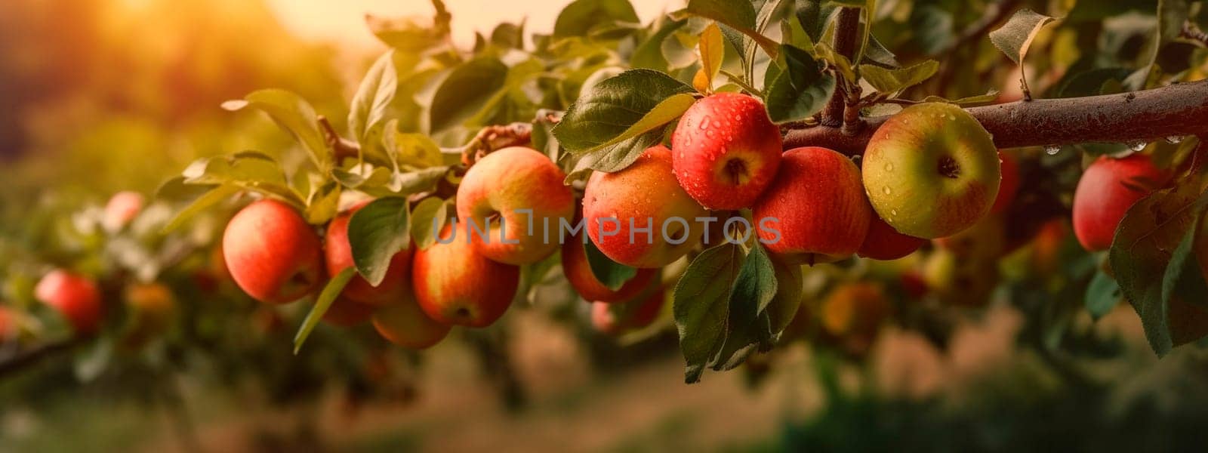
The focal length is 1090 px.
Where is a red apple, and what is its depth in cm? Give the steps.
Position in the image: (515, 204)
Opposite edges: (499, 150), (531, 263)
Apparent span = √((531 - 499)² + (263 - 150)²) = 117 px
Real span ≈ 6.9 cm
Distance = focal length × real span / apparent span = 1090 × 6.9 / 117 = 64.3 cm
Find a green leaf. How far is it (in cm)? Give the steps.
Position in the image: (621, 110)
Opposite edges: (555, 136), (686, 84)
Apparent span = √((686 - 555)² + (136 - 84)²) = 141 px
Real span ≈ 7.5 cm
Distance = focal length × real span / apparent span = 1090 × 7.5 / 141 = 58.0 cm
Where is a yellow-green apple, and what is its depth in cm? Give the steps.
Position in the image: (932, 171)
Opposite edges: (864, 177), (999, 164)
Apparent span = √((999 - 864)² + (177 - 164)²) = 136 px
Real span ≈ 6.7 cm
Distance = focal length × real span / apparent span = 1090 × 6.7 / 136 = 53.7 cm
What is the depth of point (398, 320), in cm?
75.1
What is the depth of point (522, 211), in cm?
63.3
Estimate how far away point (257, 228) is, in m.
0.71
